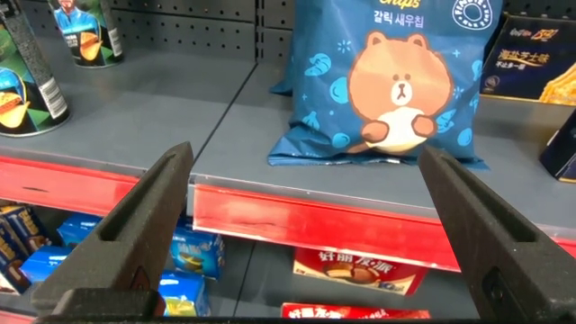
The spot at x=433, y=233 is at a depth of 9 inches.
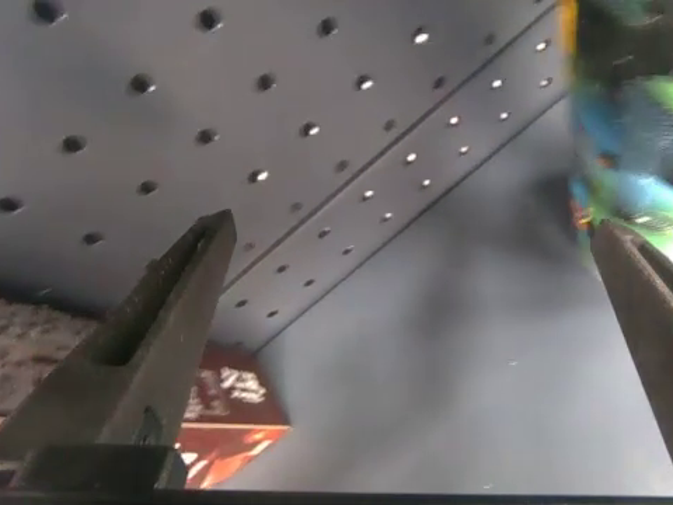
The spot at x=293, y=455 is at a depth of 8 inches.
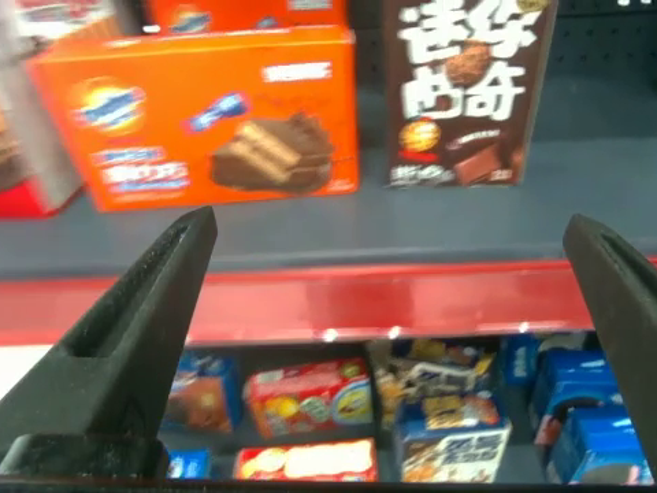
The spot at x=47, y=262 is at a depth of 10 inches.
